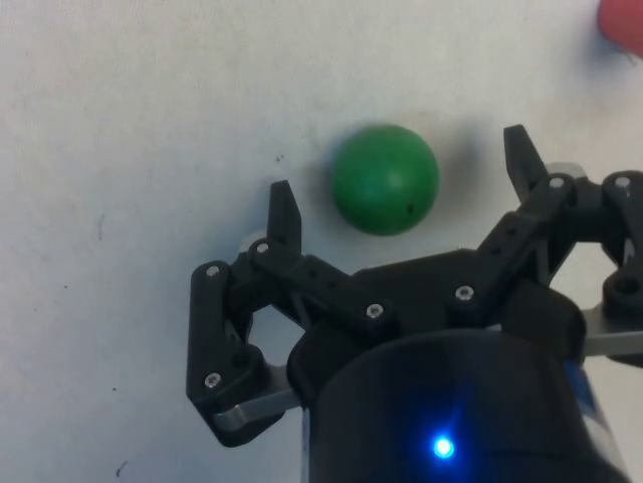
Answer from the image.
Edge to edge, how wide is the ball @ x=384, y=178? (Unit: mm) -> Approximately 42mm.
